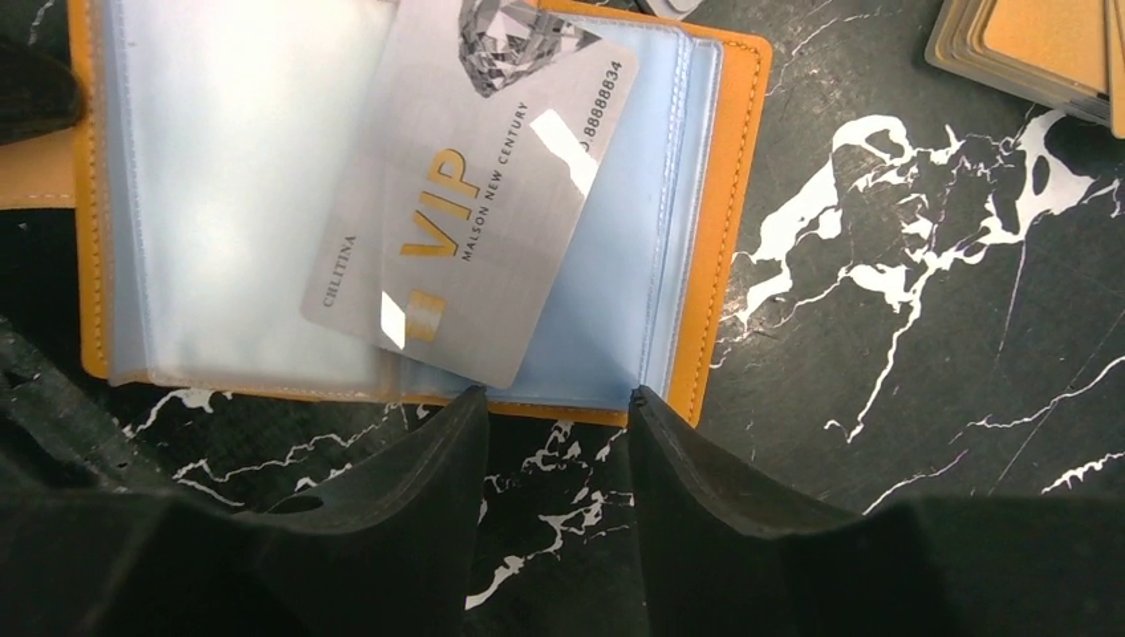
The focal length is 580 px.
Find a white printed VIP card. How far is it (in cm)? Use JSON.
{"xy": [502, 85], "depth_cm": 13.0}
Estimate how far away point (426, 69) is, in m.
0.128
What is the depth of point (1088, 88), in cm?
13.7
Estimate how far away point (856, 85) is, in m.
0.147
